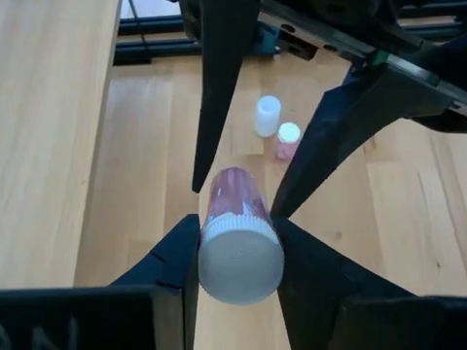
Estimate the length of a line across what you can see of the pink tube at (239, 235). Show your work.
Actual size ≈ 2.2 cm
Edges: (201, 235), (276, 235)
Size in the image = 276 - 201 = 75 px
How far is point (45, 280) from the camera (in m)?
0.27
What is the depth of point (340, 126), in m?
0.13
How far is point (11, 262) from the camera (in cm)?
28.0
